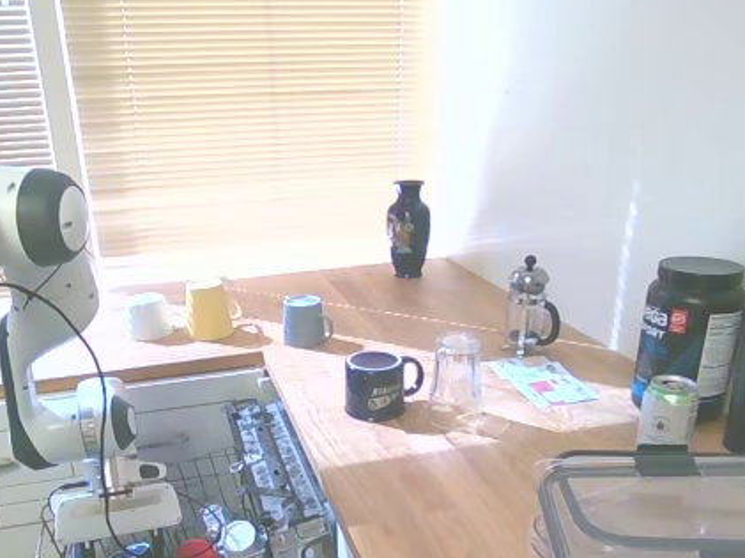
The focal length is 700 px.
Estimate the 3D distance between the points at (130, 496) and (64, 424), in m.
0.184
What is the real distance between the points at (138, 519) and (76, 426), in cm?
20.6
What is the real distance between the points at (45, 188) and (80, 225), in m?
0.050
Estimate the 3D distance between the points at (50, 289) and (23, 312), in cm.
5.9
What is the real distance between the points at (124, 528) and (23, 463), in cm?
20.0
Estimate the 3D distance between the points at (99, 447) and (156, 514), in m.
0.171
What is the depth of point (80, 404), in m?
1.031
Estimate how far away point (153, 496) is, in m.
1.139
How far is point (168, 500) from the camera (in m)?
1.138
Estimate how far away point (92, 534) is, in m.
1.112
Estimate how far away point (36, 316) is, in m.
0.882
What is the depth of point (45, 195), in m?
0.706
